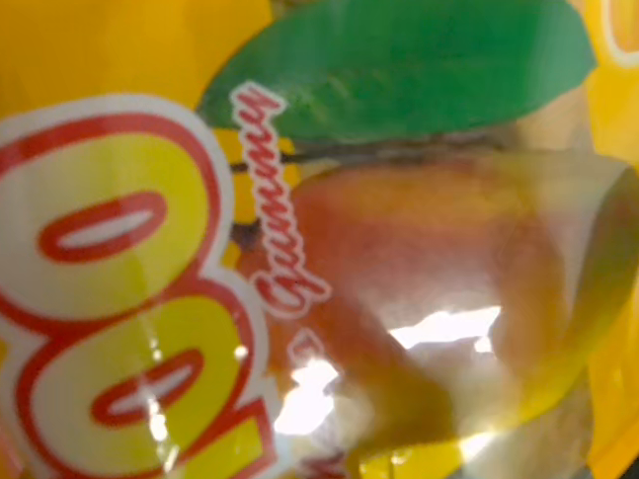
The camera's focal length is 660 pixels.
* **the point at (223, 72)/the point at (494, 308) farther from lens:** the point at (494, 308)
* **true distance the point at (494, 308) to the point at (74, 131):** 65 millimeters
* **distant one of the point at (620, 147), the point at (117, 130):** the point at (620, 147)
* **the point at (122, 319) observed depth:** 69 millimeters
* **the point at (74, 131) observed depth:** 62 millimeters
